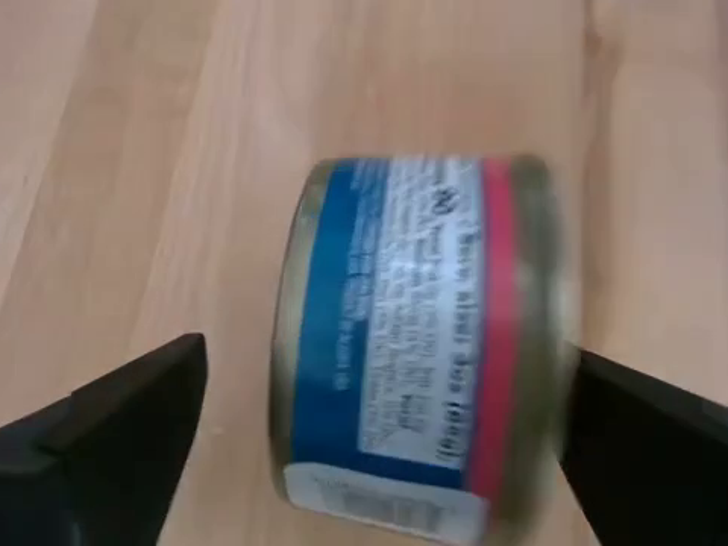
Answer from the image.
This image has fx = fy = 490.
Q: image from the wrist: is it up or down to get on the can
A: Up.
